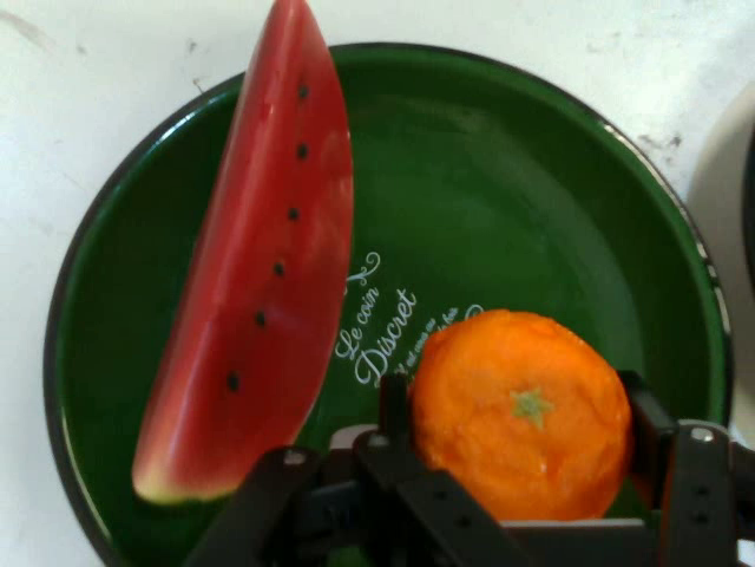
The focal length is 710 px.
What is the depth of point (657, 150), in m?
0.294
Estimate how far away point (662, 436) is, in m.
0.151
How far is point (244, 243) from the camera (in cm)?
20.0
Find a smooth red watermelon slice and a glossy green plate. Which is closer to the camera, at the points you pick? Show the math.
Smooth red watermelon slice: pixel (261, 295), depth ≈ 20.8 cm
Glossy green plate: pixel (530, 177), depth ≈ 27.6 cm
Comparison: 20.8 < 27.6
Answer: smooth red watermelon slice
